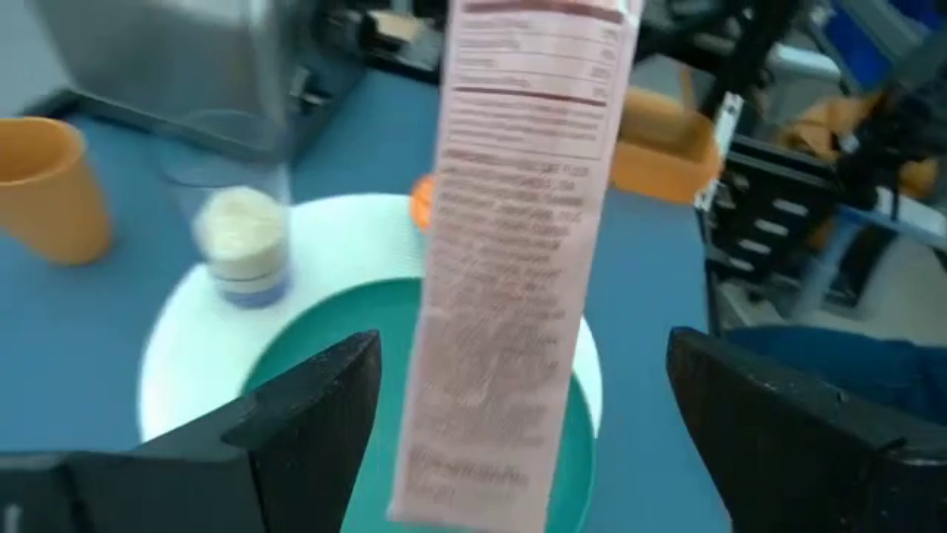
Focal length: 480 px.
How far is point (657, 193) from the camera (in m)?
0.624
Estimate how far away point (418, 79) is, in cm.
71.6
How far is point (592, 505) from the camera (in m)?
0.365
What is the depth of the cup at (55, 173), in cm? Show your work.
Actual size ~ 11.5 cm
Edge pixels: (55, 120), (55, 262)
Size in the image = 262 - 120 = 142 px
Depth = focal length * actual size / size in the image = 480 * 11.5 / 142 = 38.9 cm
